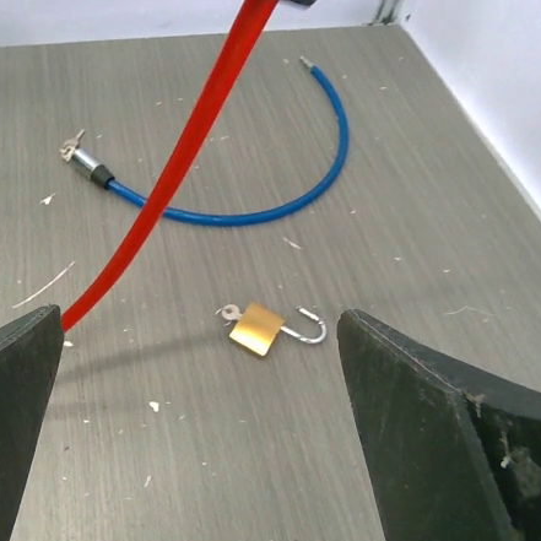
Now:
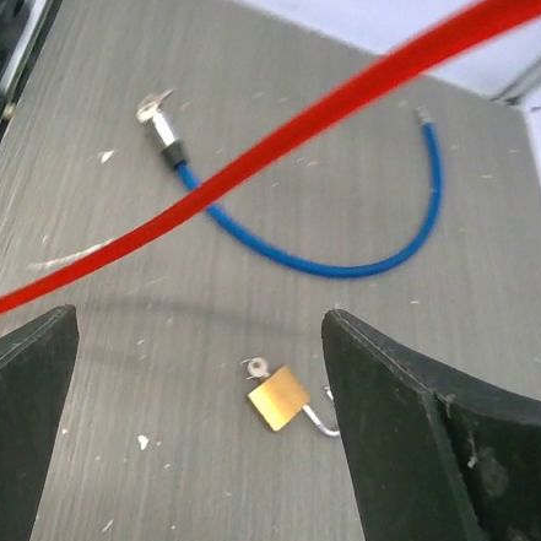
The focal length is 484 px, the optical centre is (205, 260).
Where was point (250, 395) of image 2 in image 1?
[232, 335]
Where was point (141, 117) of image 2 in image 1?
[65, 157]
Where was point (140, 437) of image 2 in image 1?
[151, 403]
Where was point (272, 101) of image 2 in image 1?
[172, 103]
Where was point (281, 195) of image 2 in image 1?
[205, 173]
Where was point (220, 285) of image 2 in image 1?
[177, 261]
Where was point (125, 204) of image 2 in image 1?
[76, 230]
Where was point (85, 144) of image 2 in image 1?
[27, 198]
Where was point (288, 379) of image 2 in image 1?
[260, 310]
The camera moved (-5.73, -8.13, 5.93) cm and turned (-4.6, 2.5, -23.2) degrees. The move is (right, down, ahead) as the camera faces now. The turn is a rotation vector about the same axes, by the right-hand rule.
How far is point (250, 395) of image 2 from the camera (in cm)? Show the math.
Match in image 1: (232, 335)
Lens distortion: small
With the camera's turn undone = (232, 335) rotated by (4.6, -2.5, 23.2) degrees = (188, 297)
Parallax in y = 297 - 395 = -98 px
Pixels from centre = 297 - 260 = 37 px
Depth = (focal length · move down - pixels from centre · move ahead) / parallax = (484 · (-8.13) - 37 · 5.93) / (-98) = (-3934.92 - 219.41) / (-98) = -4154.33 / (-98) = 42.4 cm
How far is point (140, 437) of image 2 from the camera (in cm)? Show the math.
Match in image 1: (151, 403)
Lens distortion: small
With the camera's turn undone = (151, 403) rotated by (4.6, -2.5, 23.2) degrees = (87, 327)
Parallax in y = 327 - 437 = -110 px
Pixels from centre = 327 - 260 = 67 px
Depth = (focal length · move down - pixels from centre · move ahead) / parallax = (484 · (-8.13) - 67 · 5.93) / (-110) = (-3934.92 - 397.31) / (-110) = -4332.23 / (-110) = 39.4 cm
